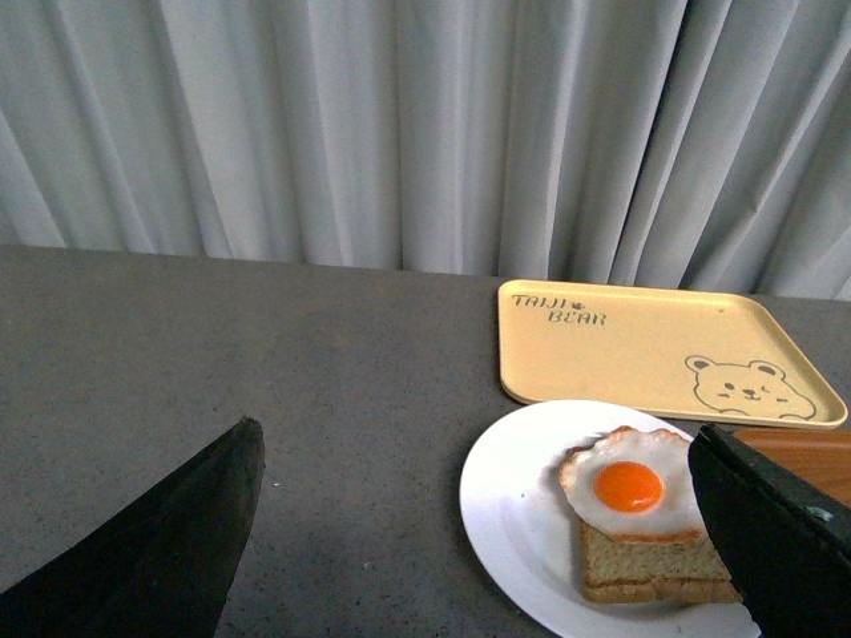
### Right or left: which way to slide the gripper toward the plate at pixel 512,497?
Right.

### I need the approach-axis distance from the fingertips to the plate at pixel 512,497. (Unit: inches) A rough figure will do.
~7 in.

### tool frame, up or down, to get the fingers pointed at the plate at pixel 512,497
Down.

